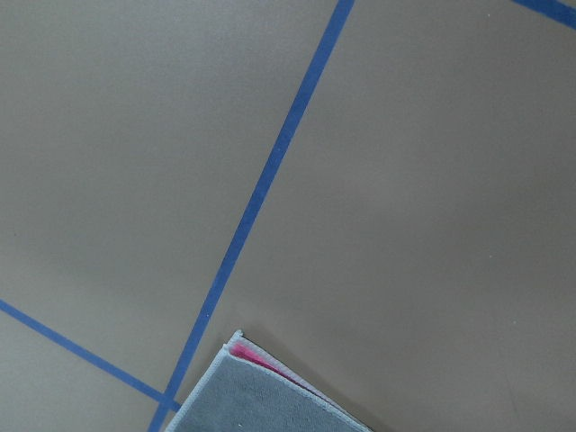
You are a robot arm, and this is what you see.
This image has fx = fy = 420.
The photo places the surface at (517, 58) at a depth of 10.1 inches.
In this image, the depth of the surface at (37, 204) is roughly 14.1 inches.
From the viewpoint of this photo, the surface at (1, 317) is 15.4 inches away.
